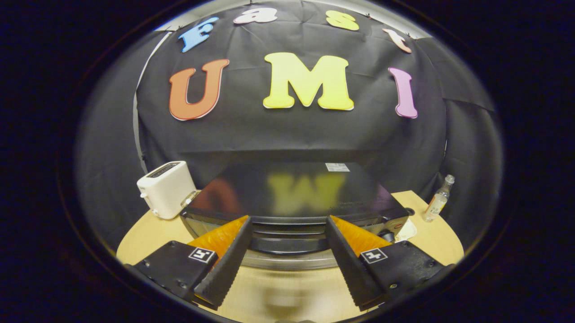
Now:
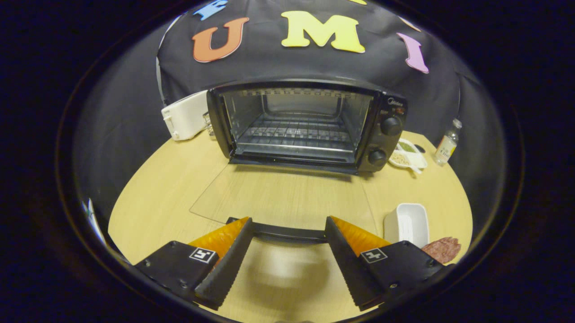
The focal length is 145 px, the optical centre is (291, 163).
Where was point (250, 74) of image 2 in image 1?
[229, 145]
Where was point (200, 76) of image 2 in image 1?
[176, 138]
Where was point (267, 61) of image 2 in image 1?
[247, 129]
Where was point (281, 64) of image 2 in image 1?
[262, 134]
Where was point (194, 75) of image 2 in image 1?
[170, 135]
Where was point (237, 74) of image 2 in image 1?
[214, 143]
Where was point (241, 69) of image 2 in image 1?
[219, 137]
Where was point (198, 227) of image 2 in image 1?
out of view
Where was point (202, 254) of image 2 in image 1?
on the gripper
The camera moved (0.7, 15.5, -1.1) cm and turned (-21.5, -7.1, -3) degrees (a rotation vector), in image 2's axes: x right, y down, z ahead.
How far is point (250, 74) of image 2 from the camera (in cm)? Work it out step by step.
Same point in image 1: (229, 145)
Lens distortion: too large to triangulate
Depth ~ 48.2 cm
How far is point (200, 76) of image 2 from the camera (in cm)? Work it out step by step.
Same point in image 1: (176, 138)
Lens distortion: too large to triangulate
Depth ~ 45.7 cm
